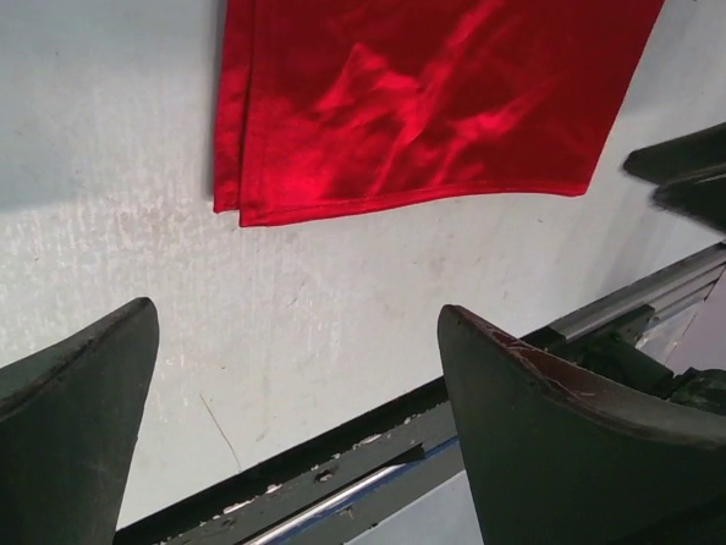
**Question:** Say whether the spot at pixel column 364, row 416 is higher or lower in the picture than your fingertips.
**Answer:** The spot at pixel column 364, row 416 is lower in the picture.

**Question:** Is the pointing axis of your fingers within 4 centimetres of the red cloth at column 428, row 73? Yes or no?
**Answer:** No

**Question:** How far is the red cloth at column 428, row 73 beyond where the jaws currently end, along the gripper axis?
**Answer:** 12 centimetres ahead.

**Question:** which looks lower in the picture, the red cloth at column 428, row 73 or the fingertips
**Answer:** In the picture, the fingertips appear lower than the red cloth at column 428, row 73.

